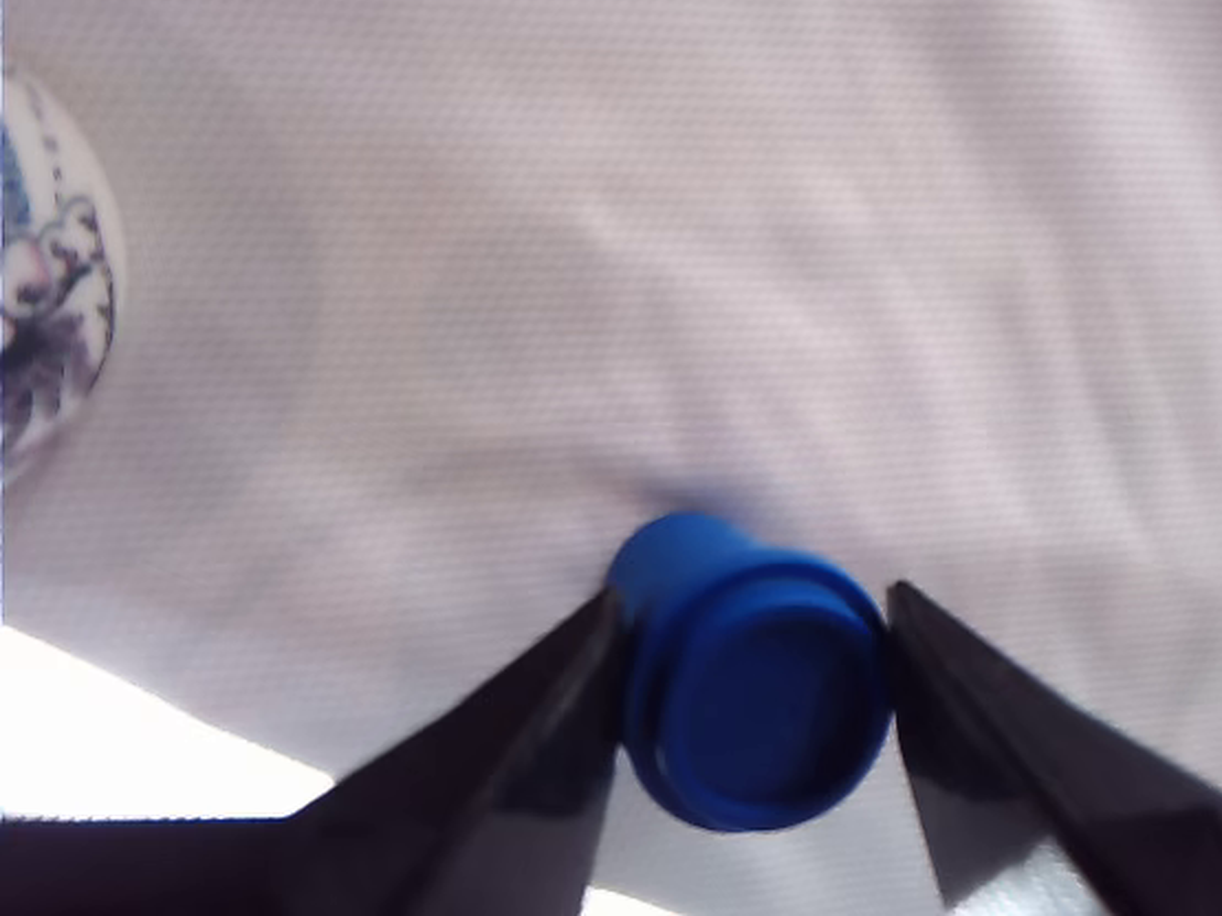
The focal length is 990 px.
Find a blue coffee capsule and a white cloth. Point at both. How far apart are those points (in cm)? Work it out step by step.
Blue coffee capsule: pixel (749, 707), depth ≈ 12.1 cm
White cloth: pixel (881, 192), depth ≈ 16.4 cm
Difference in the image plane ≈ 7.5 cm
Depth difference = 16.4 − 12.1 = 4.3 cm
Straight-line distance = √(difference in the image plane² + depth difference²) = √(7.5² + 4.3²) = 8.6 cm
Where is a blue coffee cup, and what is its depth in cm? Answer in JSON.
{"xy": [40, 289], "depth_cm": 10.7}
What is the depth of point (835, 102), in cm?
16.0
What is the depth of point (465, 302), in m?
0.151
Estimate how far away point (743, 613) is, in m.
0.115
